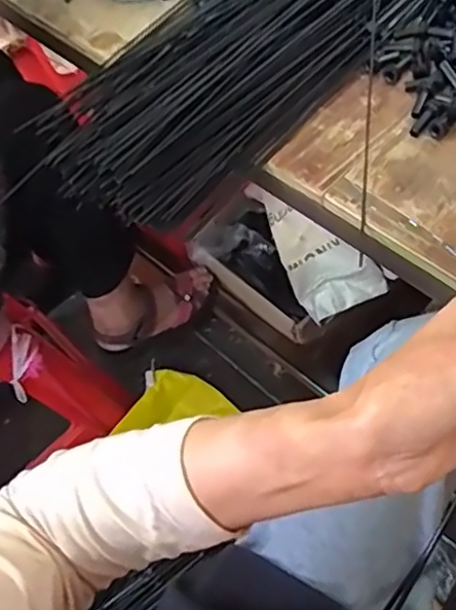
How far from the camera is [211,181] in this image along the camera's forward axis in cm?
58.2

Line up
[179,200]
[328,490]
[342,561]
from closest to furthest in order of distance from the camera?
[328,490] < [342,561] < [179,200]

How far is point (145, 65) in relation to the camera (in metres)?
0.629

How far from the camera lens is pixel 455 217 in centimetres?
51.5

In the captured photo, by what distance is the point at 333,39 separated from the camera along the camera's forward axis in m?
0.608

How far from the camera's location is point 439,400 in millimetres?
239

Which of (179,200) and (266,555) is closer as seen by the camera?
(266,555)

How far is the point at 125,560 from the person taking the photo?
374 millimetres

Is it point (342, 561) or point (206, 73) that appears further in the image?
point (206, 73)

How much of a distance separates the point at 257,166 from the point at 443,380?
39.2cm

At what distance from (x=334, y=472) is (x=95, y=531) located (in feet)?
0.509

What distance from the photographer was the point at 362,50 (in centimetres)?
61.2

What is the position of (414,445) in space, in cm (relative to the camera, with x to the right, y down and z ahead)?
(7.8, 5.8, 24.9)

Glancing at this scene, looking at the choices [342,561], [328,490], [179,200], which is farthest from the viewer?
[179,200]

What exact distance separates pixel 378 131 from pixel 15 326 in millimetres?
632

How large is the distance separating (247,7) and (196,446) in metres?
0.493

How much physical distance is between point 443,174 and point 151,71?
298mm

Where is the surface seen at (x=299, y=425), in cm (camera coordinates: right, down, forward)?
(3.3, 5.3, 27.4)

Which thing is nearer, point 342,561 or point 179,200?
point 342,561

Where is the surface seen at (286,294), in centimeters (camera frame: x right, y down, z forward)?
(11.2, -1.8, 112.3)

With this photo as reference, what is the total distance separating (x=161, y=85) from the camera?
2.016 ft

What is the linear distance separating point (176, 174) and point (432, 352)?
37.6cm

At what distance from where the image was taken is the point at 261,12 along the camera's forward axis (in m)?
0.624
